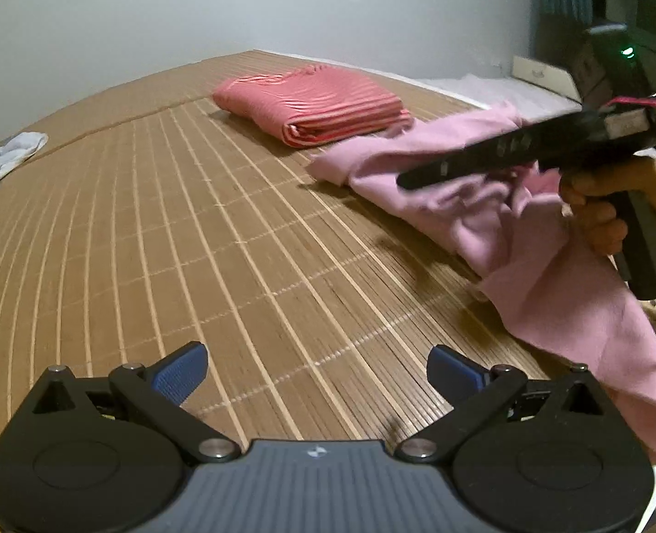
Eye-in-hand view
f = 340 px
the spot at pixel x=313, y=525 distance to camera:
4 centimetres
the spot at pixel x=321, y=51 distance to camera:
158 centimetres
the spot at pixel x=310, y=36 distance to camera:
149 centimetres
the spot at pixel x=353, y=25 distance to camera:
155 centimetres
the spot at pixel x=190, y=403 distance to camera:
17 centimetres
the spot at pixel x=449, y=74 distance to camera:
203 centimetres
